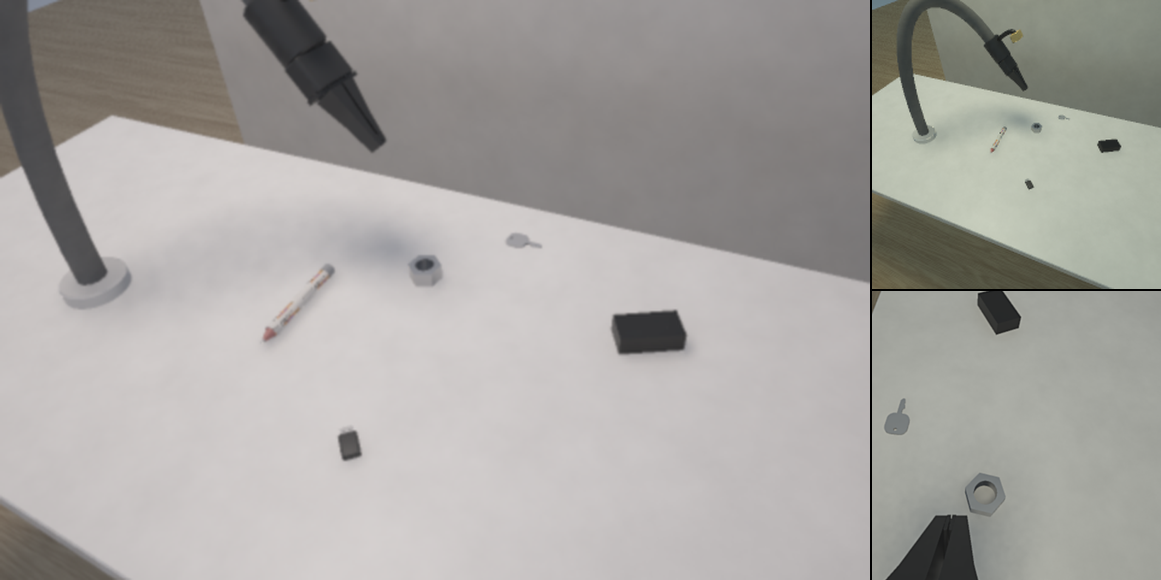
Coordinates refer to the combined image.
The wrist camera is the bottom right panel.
[request] you're the gripper. is the key less than 10 cm from your fingertips?
(A) No
(B) Yes
[reply] (A)
[request] nearest to the jaws — the nut or the block?
(A) the block
(B) the nut
[reply] (B)
